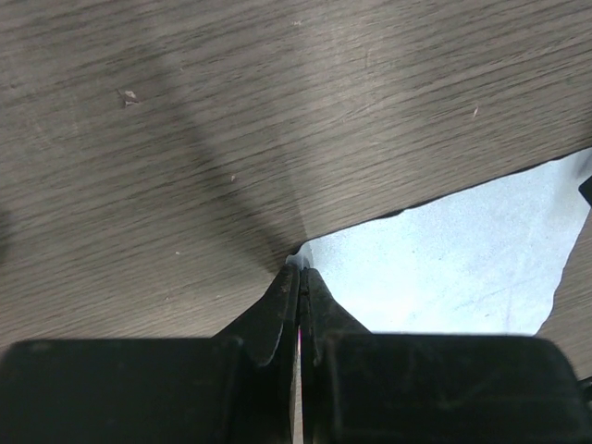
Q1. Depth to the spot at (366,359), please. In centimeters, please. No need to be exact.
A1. It's about 3 centimeters away.

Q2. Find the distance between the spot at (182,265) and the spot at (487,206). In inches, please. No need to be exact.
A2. Estimated: 5 inches.

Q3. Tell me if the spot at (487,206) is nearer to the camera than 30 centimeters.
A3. yes

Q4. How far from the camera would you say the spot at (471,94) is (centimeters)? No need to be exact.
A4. The camera is 12 centimeters from the spot at (471,94).

